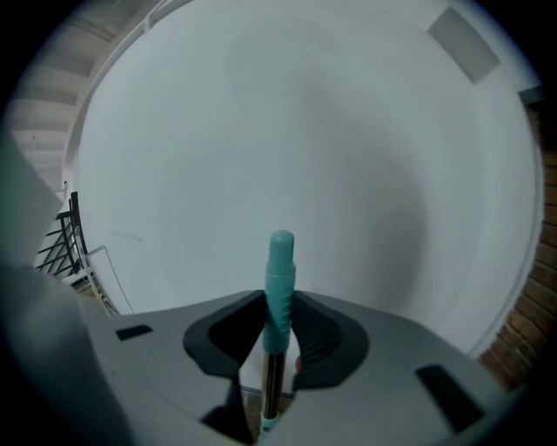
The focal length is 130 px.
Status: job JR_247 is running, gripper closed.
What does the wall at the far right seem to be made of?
Brownish bricks
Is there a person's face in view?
No, no face is in view.
Estimate how far from the lens the surface at <296, 199> is. Reply in plain English.
The surface at <296, 199> sits about 184 mm away.
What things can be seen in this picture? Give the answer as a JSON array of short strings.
["teal-tipped stick-like object", "gripper with black fingertips", "large white surface", "brick wall", "black railing"]
depth of the surface at <183, 118>
Reply in plain English.
Roughly 177 mm.
Can you see whether the teal grip at <280, 270> or the surface at <266, 233> is farther from the camera? Reply in plain English.
The surface at <266, 233>, it's more distant.
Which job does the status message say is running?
The job that is running is JR_247.
Let me know the depth of the surface at <270, 326>. Reply in plain English.
Depth: 97 mm.
